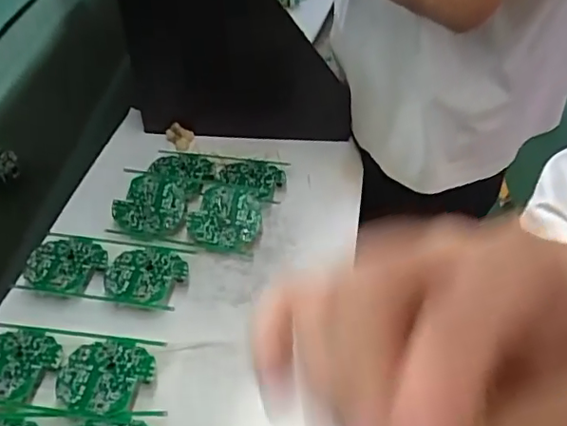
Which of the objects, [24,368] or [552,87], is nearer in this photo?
[24,368]

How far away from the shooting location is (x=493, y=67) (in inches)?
25.49

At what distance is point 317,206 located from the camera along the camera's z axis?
2.617 feet

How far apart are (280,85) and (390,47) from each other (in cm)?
25.7

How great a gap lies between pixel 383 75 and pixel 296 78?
0.203 m

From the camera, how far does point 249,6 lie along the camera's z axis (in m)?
0.689

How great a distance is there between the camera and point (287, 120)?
3.616 ft

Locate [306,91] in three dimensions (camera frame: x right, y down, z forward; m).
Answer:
(0.043, -0.230, 1.041)

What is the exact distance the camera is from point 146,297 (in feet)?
2.123

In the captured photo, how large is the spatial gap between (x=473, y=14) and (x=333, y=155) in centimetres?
33.6

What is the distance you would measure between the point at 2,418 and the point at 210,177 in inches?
16.26

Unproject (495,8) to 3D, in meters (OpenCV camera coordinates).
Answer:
(0.230, -0.222, 0.597)

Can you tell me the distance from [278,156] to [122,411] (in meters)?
0.449

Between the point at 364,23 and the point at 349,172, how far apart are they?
222 mm

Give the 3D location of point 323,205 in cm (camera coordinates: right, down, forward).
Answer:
(5.8, -1.0, 80.1)

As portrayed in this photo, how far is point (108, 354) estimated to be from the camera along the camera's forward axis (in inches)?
23.31

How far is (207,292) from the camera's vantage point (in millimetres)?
682

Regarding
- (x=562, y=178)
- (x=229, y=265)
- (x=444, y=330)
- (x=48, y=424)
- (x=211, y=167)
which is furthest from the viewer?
(x=211, y=167)

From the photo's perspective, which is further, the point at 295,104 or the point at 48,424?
the point at 295,104

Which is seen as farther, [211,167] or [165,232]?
[211,167]

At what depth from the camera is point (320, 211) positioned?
791mm

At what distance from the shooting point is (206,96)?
0.944m

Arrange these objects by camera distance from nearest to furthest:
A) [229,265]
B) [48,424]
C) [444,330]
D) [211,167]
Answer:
[444,330] → [48,424] → [229,265] → [211,167]
